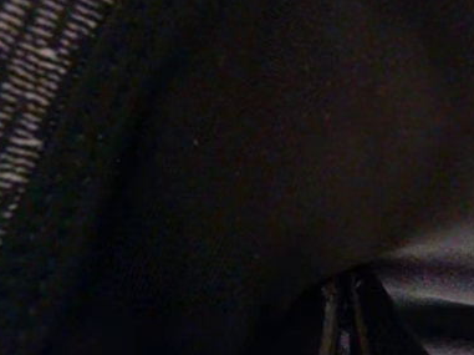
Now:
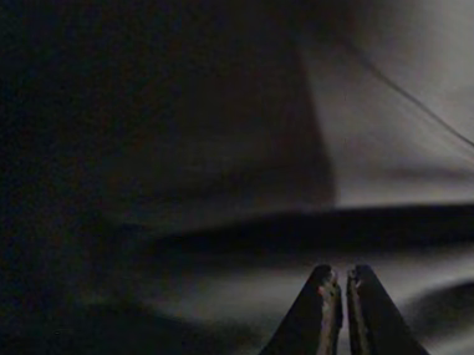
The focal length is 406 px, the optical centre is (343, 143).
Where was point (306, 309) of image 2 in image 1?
on the gripper
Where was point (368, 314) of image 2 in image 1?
on the gripper
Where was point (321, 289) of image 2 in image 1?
on the gripper
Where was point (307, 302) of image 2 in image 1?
on the gripper
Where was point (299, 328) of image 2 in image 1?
on the gripper
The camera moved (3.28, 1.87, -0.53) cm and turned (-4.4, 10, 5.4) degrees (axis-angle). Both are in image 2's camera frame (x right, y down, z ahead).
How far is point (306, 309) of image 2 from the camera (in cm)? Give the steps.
In image 1: it moves with the camera, so can't triangulate
Depth ~ 6.9 cm
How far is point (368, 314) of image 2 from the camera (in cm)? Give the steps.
In image 1: it moves with the camera, so can't triangulate
Depth ~ 6.7 cm
